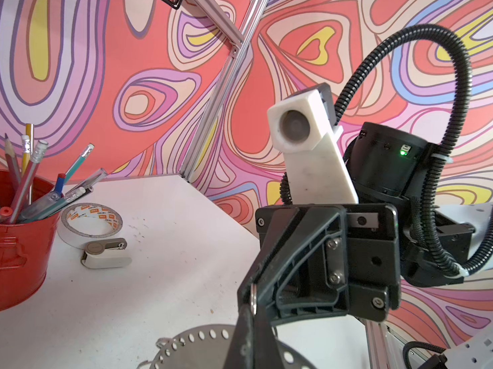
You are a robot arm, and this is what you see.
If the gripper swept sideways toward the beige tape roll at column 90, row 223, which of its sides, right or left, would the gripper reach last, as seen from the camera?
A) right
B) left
B
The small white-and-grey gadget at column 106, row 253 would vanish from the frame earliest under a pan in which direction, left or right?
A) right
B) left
A
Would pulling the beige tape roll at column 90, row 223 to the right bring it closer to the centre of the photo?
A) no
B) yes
B
